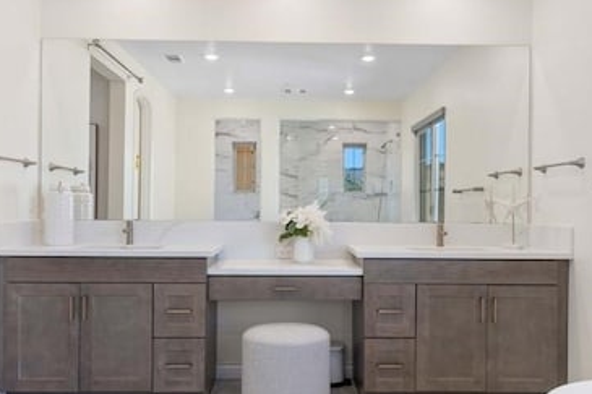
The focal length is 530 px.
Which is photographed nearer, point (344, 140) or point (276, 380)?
point (276, 380)

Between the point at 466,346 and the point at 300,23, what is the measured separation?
2170mm

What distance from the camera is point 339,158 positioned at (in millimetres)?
3494

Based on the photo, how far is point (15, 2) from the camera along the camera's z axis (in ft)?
9.94

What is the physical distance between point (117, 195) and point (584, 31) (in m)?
2.88

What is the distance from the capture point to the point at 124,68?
3.44 meters

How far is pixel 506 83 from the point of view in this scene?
134 inches

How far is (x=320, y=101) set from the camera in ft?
11.5

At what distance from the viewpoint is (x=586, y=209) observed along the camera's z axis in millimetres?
2750

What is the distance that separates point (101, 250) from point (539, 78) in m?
2.79

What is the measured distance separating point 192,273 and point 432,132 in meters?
1.80

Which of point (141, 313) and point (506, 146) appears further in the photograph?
point (506, 146)

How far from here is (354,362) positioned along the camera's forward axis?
325 cm

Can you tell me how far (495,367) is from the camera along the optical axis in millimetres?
2882

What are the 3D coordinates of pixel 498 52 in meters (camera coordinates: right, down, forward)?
(1.30, -0.92, 3.39)

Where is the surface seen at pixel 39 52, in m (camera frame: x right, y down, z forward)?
(-1.59, -0.89, 3.33)

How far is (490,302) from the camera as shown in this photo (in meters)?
2.90

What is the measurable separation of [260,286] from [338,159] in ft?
3.44

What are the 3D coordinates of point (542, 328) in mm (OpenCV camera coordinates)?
(1371, 732, 2898)

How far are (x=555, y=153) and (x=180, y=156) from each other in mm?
2304
